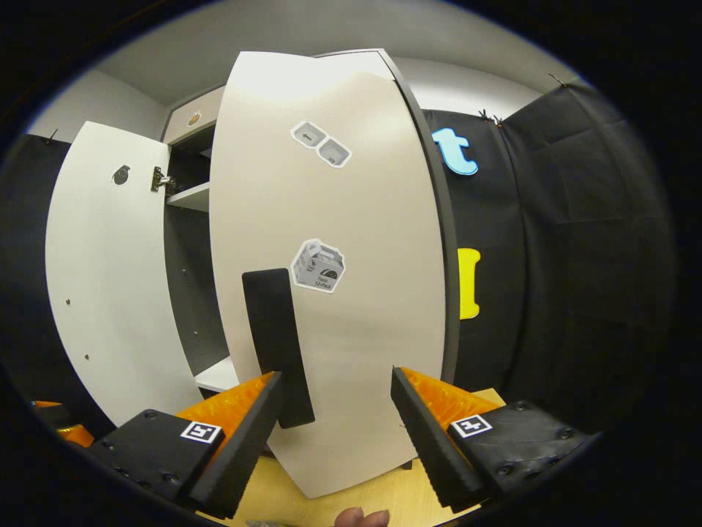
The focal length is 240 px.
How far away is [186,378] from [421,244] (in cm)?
51.3

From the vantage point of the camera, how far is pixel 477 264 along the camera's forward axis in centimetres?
87.8

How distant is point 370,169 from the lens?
271 mm

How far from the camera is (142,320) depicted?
10.57 inches

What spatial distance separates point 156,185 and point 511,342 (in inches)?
55.26

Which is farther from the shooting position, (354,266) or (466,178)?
(466,178)

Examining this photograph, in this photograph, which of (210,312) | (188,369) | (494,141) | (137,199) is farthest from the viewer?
(494,141)

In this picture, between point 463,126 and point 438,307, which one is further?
point 463,126

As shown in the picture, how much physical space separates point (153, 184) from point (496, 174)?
1228 mm

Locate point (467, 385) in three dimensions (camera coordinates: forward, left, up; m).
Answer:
(0.875, -0.572, -0.644)

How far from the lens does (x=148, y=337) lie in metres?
0.270

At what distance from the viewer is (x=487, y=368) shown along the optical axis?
874 millimetres

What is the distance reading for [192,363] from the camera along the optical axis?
374mm

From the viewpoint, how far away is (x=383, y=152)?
0.895ft

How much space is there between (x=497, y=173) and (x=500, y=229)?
30.6 centimetres

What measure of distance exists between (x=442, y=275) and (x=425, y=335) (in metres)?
0.092

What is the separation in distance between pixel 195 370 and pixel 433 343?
1.569 ft

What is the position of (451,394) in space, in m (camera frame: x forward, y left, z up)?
(0.098, -0.055, -0.077)

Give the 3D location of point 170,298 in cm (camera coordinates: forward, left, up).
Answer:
(35.2, 34.8, -7.7)

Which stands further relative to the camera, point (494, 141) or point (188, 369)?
point (494, 141)

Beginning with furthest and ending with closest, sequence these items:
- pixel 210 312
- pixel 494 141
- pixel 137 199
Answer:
pixel 494 141 > pixel 210 312 > pixel 137 199

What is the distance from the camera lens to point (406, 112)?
276mm

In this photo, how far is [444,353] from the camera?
0.291 meters
